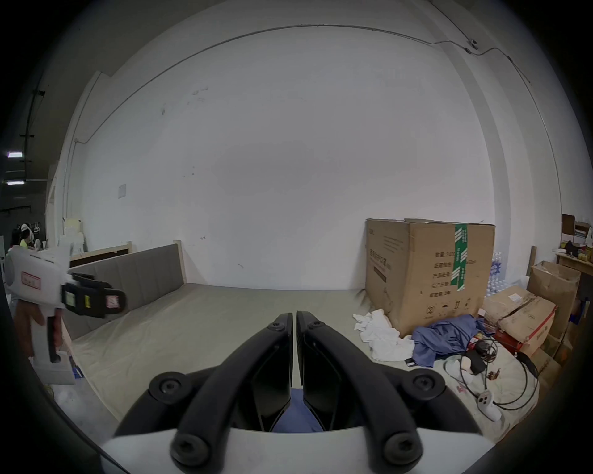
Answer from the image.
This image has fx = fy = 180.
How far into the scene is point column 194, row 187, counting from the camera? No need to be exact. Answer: 1.3 m.
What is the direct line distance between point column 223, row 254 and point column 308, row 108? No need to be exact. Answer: 1.3 m.
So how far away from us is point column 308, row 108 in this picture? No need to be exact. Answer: 1.1 m.
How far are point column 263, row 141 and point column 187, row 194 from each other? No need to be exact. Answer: 0.8 m.
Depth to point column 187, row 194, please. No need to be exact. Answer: 1.3 m.
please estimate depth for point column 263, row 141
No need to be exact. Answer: 1.2 m.
